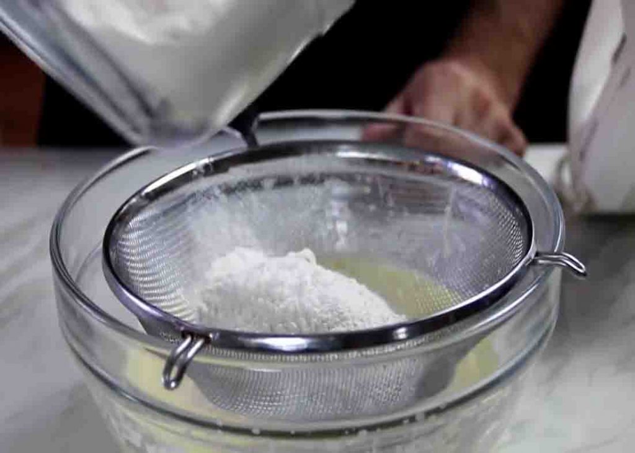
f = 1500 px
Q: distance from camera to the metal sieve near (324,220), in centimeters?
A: 78.6
